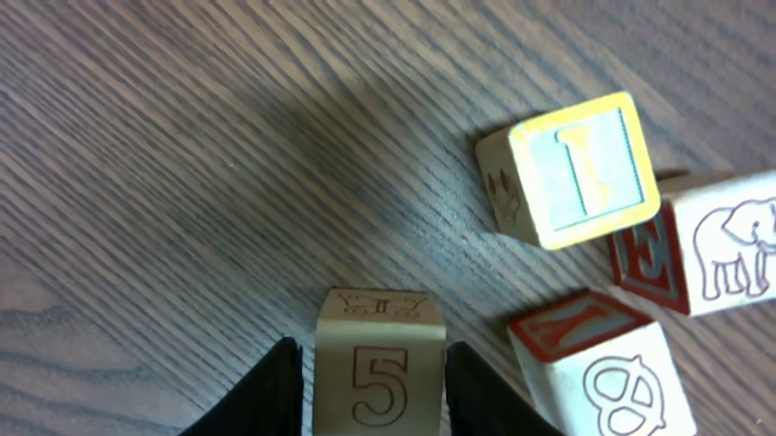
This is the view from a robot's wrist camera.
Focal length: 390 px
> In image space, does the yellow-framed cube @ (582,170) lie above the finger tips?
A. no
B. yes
B.
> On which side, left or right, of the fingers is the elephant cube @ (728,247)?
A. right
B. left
A.
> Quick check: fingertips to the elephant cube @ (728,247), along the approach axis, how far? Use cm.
0.7 cm
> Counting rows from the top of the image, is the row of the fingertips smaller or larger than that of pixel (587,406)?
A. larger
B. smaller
B.
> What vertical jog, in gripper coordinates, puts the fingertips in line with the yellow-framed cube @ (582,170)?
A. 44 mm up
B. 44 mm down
A.
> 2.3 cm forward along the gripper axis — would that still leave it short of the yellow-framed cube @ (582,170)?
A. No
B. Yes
A.
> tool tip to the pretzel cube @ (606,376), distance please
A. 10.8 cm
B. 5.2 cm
B.
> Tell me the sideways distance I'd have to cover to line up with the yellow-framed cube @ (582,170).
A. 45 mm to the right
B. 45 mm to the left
A.
